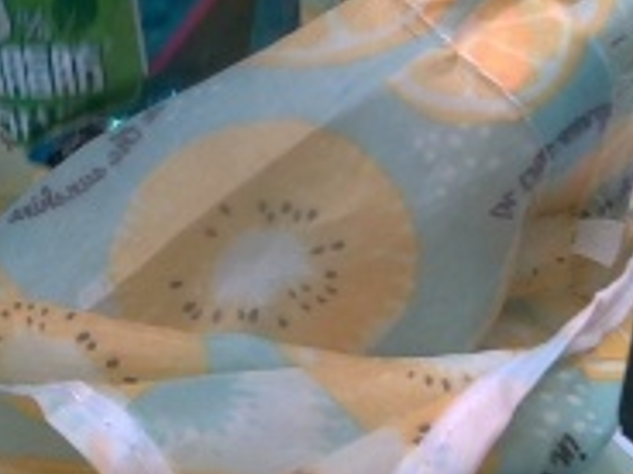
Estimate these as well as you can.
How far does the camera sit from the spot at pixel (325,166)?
120 millimetres.
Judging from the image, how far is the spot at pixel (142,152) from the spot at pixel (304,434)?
53 millimetres.
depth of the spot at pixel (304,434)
106 millimetres.
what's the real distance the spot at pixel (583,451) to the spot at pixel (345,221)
46 millimetres.
